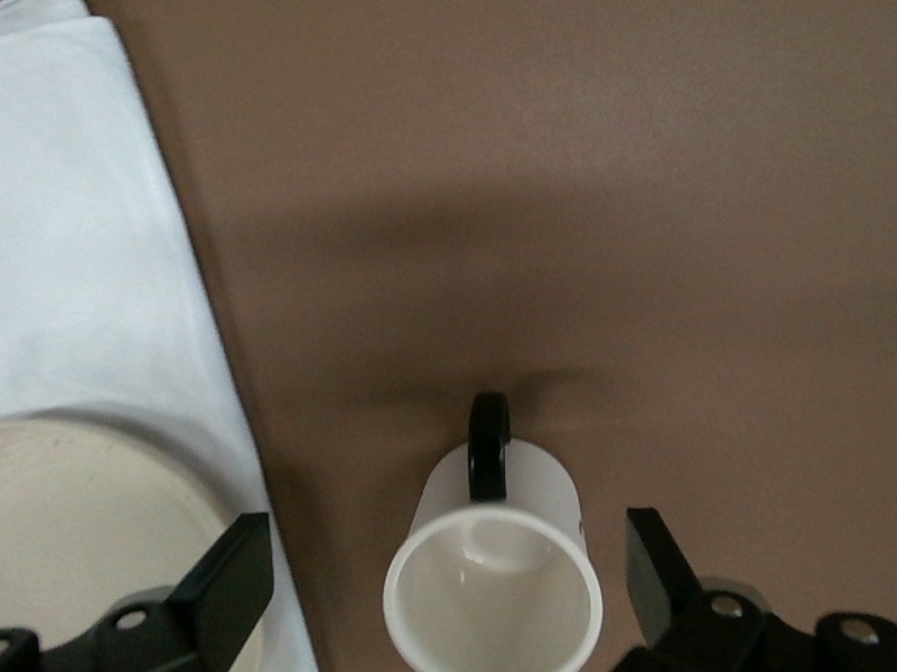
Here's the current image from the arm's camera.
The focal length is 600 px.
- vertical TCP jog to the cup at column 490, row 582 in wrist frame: down 119 mm
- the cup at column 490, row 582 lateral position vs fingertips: right 13 mm
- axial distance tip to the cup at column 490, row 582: 162 mm
